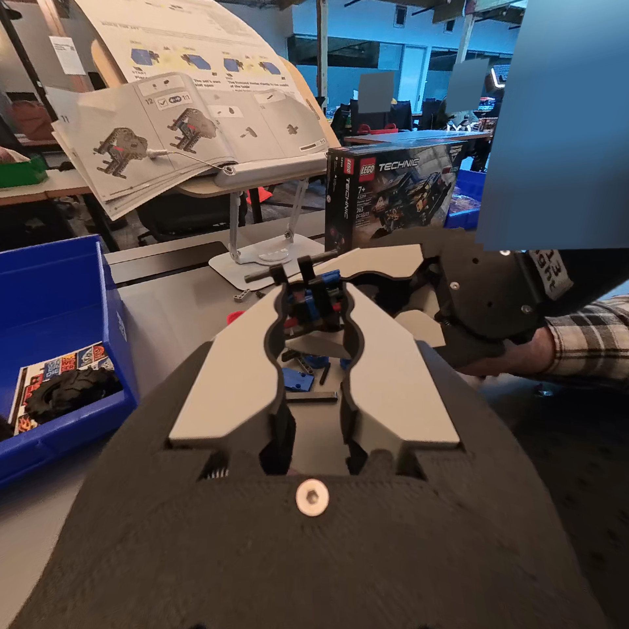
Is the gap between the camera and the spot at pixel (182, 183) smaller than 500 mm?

yes

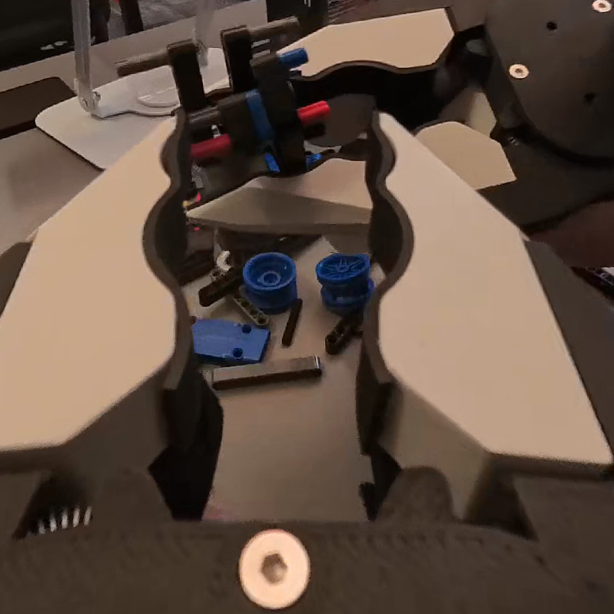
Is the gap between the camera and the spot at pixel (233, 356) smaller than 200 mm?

no

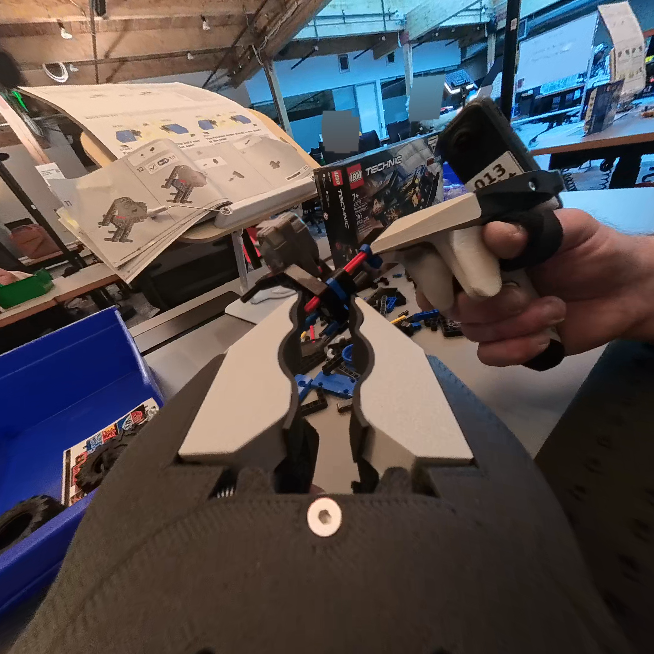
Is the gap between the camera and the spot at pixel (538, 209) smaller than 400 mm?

yes

